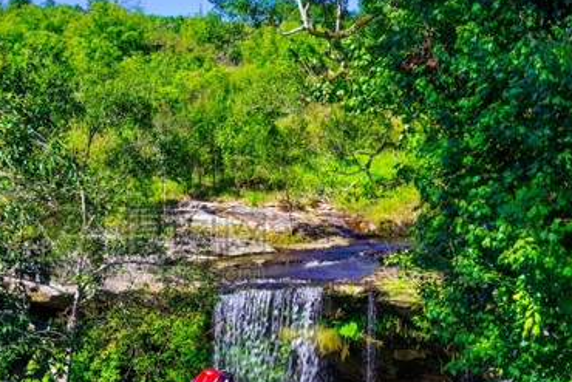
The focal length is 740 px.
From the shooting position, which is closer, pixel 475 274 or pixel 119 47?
pixel 475 274

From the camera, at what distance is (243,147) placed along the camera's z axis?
29471mm

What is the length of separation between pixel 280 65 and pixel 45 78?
75.7 ft

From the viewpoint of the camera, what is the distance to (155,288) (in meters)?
13.8

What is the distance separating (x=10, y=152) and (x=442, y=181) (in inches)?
199

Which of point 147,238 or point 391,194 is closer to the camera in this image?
point 147,238

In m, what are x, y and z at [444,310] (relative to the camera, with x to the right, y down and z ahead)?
(1.71, 1.34, 8.59)

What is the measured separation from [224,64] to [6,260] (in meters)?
39.5

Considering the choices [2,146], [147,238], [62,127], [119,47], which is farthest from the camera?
[119,47]

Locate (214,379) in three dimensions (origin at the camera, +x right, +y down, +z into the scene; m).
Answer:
(-0.72, 1.90, 7.35)

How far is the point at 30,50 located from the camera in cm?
982

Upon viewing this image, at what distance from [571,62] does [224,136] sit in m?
23.1

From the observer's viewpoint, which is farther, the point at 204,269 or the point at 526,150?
the point at 204,269

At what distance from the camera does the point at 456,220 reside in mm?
8201

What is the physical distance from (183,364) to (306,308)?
2728 millimetres

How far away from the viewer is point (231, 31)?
25242mm

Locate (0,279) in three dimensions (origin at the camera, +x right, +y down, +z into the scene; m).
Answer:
(-2.74, 0.84, 6.75)

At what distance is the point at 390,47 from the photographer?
9229mm

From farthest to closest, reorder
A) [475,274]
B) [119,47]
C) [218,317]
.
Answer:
[119,47], [218,317], [475,274]

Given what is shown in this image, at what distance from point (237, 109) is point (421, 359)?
17491mm

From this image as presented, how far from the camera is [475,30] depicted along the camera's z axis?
25.5 ft

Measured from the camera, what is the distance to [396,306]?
14.9 meters

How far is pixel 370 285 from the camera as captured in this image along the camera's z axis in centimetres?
1545
